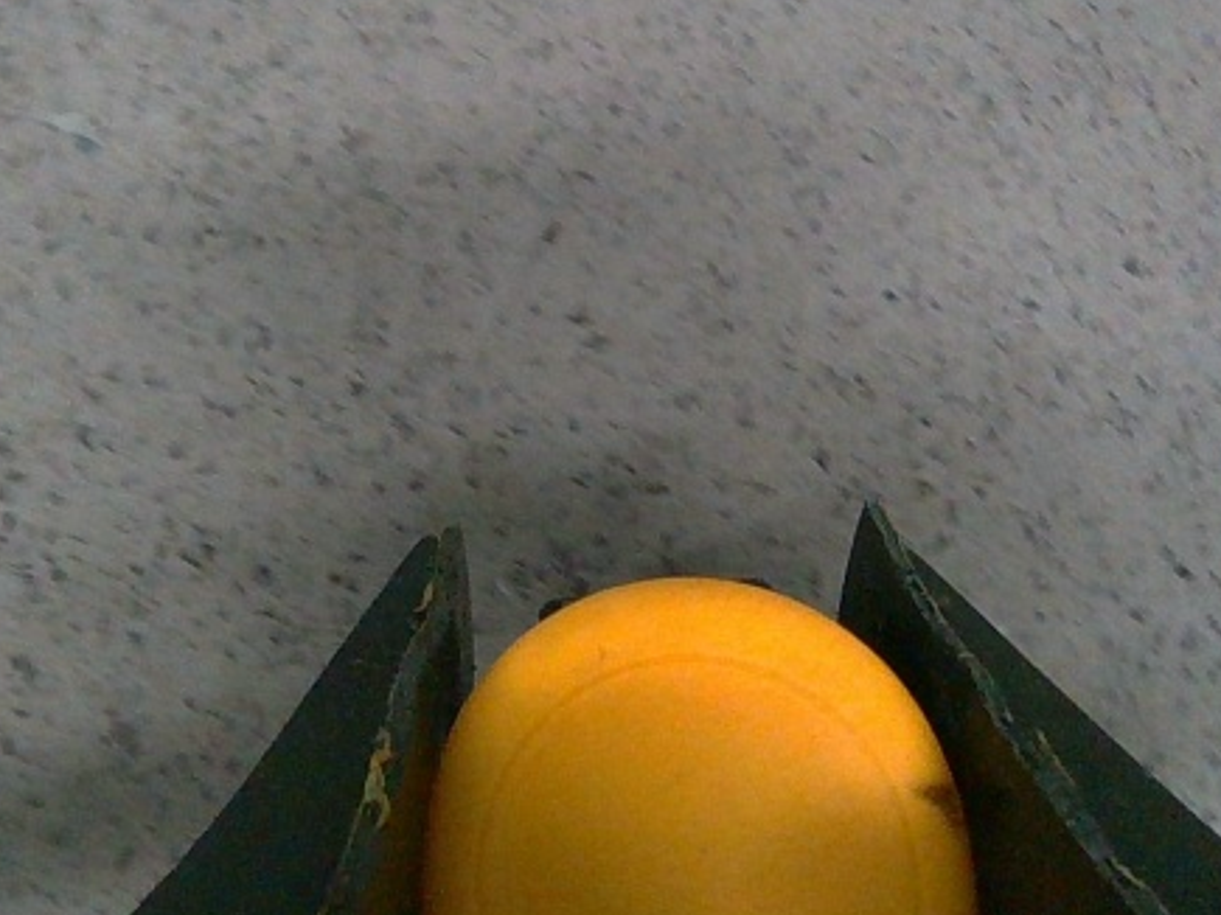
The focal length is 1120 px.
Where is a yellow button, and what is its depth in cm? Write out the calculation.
Position in the image: (697, 784)
Edges: (439, 778), (950, 778)
Apparent span = 950 - 439 = 511 px
Real span ≈ 3.5 cm
Distance from the camera = focal length · real span / apparent span = 1120 · 3.5 / 511 = 7.7 cm
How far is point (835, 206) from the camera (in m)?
0.177
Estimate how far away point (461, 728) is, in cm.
8.1
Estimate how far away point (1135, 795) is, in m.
0.069
